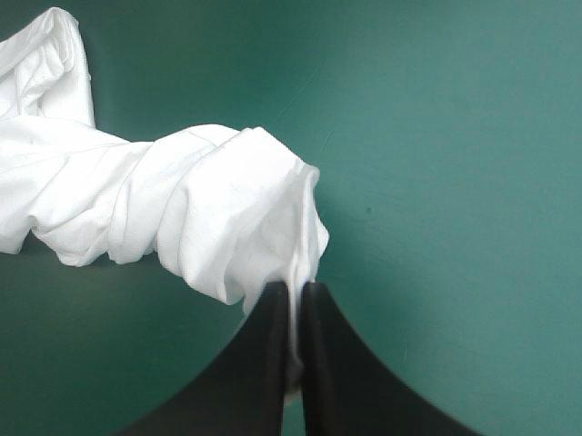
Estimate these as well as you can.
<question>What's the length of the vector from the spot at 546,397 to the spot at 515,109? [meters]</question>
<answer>~0.19 metres</answer>
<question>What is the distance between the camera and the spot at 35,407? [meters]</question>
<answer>~0.35 metres</answer>
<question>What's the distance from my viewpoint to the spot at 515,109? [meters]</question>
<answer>~0.32 metres</answer>
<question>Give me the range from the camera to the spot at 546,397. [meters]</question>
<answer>~0.29 metres</answer>
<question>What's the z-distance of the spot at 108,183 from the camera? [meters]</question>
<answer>~0.34 metres</answer>
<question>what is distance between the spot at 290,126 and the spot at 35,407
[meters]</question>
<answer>~0.30 metres</answer>
